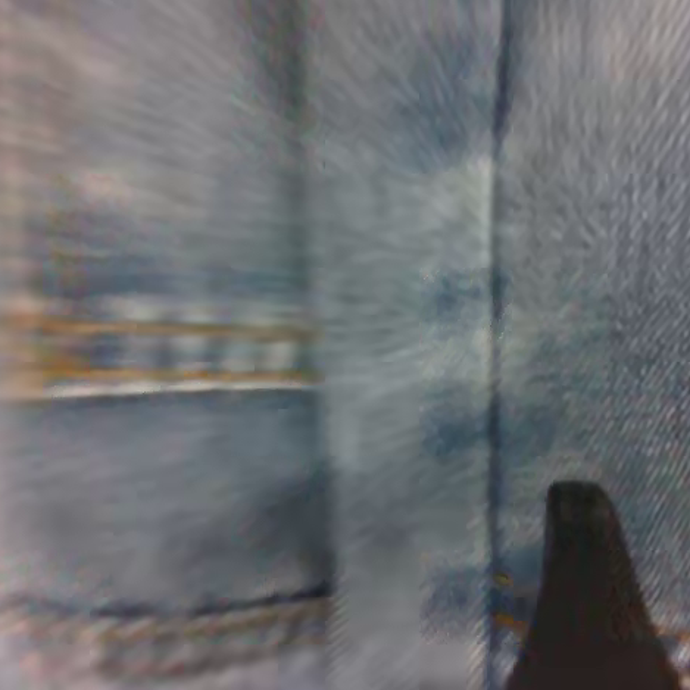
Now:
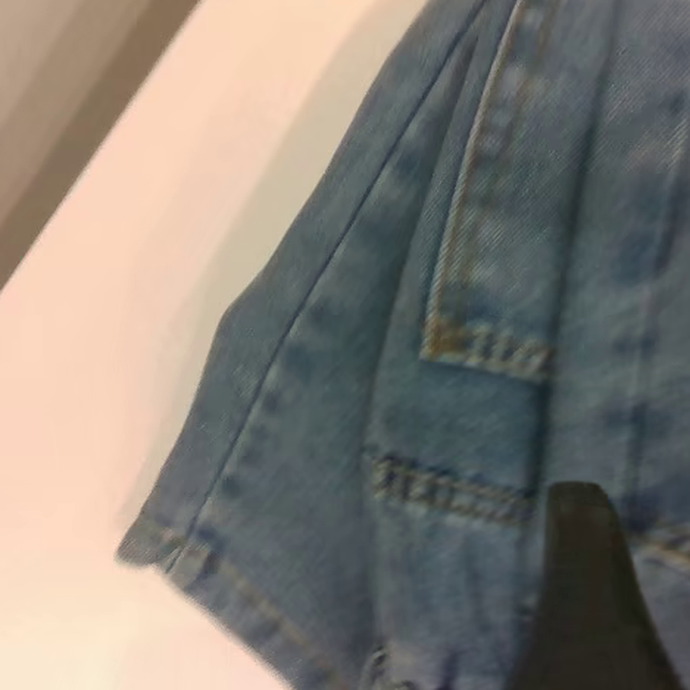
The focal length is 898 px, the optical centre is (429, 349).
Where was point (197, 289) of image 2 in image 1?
out of view
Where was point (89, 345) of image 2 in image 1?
out of view
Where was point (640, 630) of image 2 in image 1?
on the gripper
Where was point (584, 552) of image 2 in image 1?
on the gripper
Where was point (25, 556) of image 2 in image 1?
out of view
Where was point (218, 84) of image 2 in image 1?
out of view
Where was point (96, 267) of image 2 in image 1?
out of view
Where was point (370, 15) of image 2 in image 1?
out of view
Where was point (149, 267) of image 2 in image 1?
out of view
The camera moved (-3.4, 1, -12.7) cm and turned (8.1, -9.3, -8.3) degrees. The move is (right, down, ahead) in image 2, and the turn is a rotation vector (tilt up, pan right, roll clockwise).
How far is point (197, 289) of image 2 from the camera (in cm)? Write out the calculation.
Match in image 1: out of view, so can't triangulate
Depth ~ 29.6 cm
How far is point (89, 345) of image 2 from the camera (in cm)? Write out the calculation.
Match in image 1: out of view, so can't triangulate
Depth ~ 30.5 cm
